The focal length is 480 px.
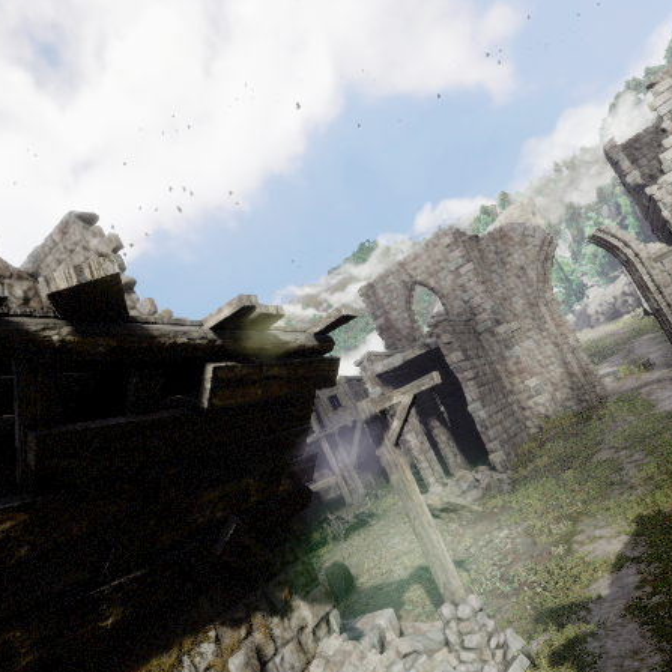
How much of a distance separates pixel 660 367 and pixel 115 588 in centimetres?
2459

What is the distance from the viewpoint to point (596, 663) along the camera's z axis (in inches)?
251

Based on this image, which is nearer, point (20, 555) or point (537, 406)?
point (20, 555)

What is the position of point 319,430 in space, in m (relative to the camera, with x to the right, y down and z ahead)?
(-1.07, 5.94, 28.86)

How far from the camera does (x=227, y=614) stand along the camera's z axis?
5.52 metres

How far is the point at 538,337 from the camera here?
23.1 metres

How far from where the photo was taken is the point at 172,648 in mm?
4733

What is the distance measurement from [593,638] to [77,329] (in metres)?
8.06

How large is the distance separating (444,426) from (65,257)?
61.6 ft

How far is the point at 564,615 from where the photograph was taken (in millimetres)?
7885

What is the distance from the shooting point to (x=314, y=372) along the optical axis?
6.67 metres

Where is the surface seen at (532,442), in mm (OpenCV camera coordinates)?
(8153, 4594, 20317)

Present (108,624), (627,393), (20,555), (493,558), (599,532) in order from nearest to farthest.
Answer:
(20,555), (108,624), (599,532), (493,558), (627,393)

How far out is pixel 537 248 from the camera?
23.2 meters

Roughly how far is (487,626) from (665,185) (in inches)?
791

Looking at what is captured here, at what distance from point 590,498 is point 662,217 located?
14.4m

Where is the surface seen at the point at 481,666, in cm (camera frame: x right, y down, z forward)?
(220, 503, 697)

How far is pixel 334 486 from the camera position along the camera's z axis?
99.4 feet

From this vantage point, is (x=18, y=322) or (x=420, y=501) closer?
(x=18, y=322)

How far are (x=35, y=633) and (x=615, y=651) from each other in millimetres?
7233

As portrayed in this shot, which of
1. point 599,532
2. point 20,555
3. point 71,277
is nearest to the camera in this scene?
point 71,277

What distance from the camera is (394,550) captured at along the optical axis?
15822mm
